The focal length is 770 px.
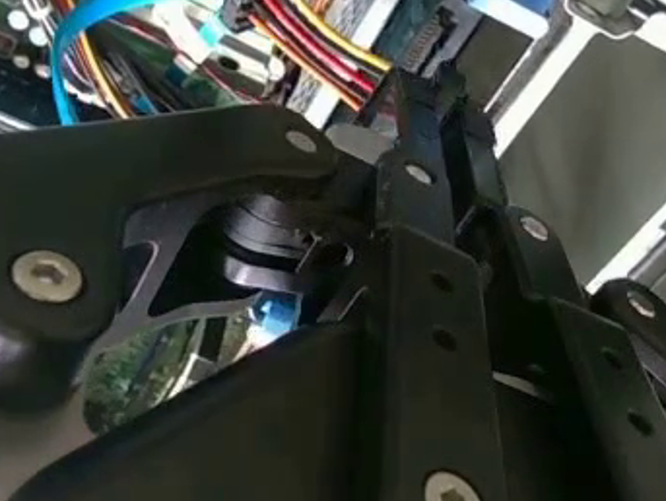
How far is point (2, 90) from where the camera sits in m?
0.308

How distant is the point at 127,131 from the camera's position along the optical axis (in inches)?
3.73

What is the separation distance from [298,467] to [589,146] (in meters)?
0.211

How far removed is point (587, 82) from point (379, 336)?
0.221m

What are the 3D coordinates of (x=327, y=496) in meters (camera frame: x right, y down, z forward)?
(0.000, 0.021, 0.070)

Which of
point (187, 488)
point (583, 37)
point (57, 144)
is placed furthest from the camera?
point (583, 37)

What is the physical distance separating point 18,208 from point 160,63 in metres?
0.211

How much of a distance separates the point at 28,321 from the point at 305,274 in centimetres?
4.7

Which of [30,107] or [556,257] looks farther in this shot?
[30,107]

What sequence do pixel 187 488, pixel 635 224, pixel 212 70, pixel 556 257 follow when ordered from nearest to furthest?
pixel 187 488 → pixel 556 257 → pixel 635 224 → pixel 212 70

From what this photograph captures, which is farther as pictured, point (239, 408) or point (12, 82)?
point (12, 82)

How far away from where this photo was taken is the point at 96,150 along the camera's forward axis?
0.294 feet

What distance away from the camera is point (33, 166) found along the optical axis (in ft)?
0.273

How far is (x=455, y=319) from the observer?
0.087 m

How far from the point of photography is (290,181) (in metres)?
0.105

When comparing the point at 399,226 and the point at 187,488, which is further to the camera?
the point at 399,226

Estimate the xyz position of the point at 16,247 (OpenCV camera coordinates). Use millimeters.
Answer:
(-29, 0, 74)

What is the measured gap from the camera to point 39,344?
6.8cm

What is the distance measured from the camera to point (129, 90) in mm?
275

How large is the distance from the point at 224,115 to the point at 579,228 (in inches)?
6.69

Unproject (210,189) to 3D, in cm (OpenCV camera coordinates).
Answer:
(-1.5, -0.8, 9.6)

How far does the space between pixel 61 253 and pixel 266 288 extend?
0.037 meters

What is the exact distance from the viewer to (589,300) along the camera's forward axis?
0.396 feet
